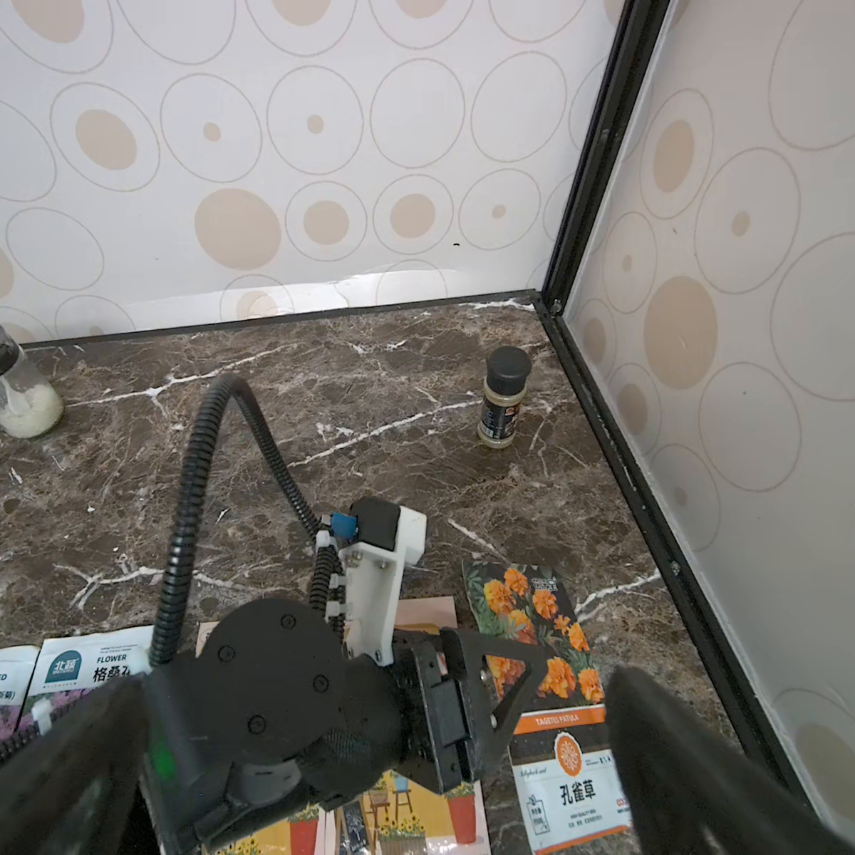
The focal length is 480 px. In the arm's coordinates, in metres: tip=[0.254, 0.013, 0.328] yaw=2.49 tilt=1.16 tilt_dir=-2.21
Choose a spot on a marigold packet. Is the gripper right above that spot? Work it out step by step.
Marigold packet: at (529, 615)
Spot straight below the gripper: (394, 808)
Error right in the image ≈ 0.120 m
Error up in the image ≈ 0.125 m
Image right, in the arm's axes = (cos(yaw), sin(yaw)) = (cos(2.49), sin(2.49)) = (-0.795, 0.606)
Image up, in the arm's axes = (-sin(yaw), cos(yaw)) = (-0.606, -0.795)
Move = error right × image right + error up × image up = 0.120 × (-0.795, 0.606) + 0.125 × (-0.606, -0.795) = (-0.171, -0.027) m
Target = tip + move = (0.254, 0.013) + (-0.171, -0.027) = (0.083, -0.014) m
Distance to move = √((-0.171)² + (-0.027)²) = 0.173 m
Lined up (within 0.02 m)? 0.173 ≥ 0.02, so no
